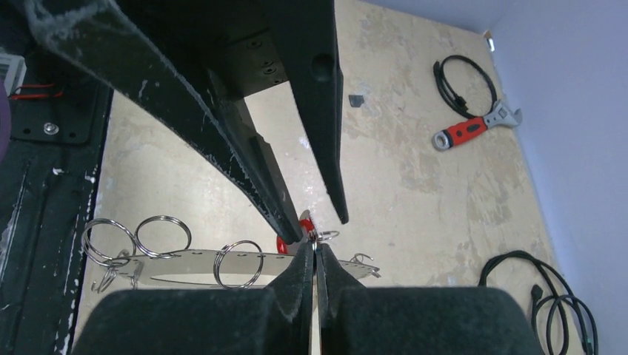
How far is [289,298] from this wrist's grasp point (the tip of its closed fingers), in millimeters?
70

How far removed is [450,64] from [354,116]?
0.287 meters

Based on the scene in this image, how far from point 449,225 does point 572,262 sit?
0.263 m

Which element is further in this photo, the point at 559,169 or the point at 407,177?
the point at 559,169

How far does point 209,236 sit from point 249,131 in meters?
0.274

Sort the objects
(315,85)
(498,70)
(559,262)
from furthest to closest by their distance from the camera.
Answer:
1. (498,70)
2. (559,262)
3. (315,85)

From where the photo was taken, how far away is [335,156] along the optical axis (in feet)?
0.415

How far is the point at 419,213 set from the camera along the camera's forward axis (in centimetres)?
49.8

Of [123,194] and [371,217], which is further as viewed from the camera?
[371,217]

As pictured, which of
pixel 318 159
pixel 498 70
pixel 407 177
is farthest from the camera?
pixel 498 70

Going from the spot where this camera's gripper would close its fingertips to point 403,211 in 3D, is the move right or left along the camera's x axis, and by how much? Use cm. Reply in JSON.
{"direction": "right", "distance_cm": 12.9}

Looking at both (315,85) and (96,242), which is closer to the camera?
(315,85)

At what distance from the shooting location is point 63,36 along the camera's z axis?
0.245 ft

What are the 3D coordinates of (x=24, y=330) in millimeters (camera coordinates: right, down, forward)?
(-272, 137, 293)

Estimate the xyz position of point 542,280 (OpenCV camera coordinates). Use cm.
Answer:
(37.6, 16.8, 53.8)

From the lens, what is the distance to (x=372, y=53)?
1.923ft

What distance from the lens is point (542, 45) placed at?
0.640m

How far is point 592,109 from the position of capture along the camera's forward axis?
0.554 meters

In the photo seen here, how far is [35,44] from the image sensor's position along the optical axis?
0.297 metres

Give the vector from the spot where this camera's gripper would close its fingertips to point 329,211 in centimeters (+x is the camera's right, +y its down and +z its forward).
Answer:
(1.5, 1.5, 29.8)

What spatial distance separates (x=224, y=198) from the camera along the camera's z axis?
0.402m

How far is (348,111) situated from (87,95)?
1.157 ft

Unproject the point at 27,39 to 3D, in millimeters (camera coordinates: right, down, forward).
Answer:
(-262, -127, 285)

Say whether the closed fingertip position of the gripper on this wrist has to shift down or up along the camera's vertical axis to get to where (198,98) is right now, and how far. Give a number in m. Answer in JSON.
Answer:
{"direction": "up", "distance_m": 0.053}

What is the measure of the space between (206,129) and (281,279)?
0.057 meters

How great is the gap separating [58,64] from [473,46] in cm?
74.6

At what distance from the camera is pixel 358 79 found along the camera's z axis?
0.550 meters
